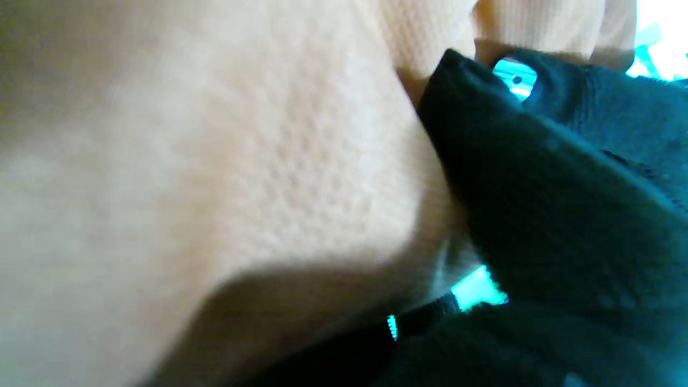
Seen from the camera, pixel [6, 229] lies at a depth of 45 millimeters.
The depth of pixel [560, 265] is 57 millimeters.
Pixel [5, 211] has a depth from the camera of 44 millimeters.
